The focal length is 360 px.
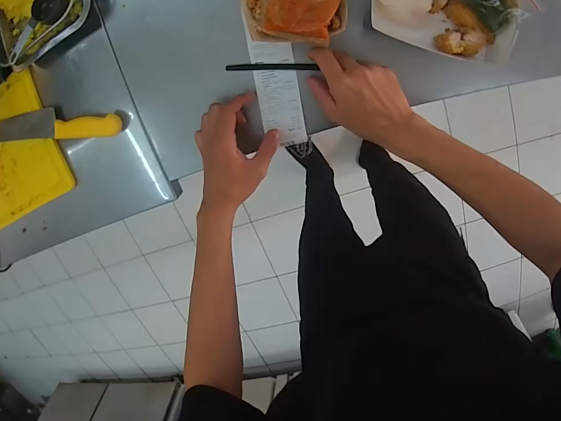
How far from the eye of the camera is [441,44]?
0.366m

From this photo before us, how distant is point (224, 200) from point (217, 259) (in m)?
0.074

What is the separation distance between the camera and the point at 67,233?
616mm

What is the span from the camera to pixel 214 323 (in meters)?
0.426

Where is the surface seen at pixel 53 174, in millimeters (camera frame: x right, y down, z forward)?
(-408, -67, 541)

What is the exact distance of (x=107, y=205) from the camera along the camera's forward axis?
1.852 feet

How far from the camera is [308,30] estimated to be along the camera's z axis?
37.0cm

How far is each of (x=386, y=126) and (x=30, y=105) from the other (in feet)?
1.884

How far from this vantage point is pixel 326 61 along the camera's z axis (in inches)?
15.07

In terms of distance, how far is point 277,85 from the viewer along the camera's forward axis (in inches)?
18.00

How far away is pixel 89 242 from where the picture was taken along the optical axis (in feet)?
5.525

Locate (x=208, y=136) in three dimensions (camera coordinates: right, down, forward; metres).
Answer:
(-0.096, -0.097, 0.458)

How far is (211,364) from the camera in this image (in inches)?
16.13

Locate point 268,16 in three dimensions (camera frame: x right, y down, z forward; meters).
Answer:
(-0.016, -0.228, 0.374)

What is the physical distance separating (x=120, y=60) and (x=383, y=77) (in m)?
0.377
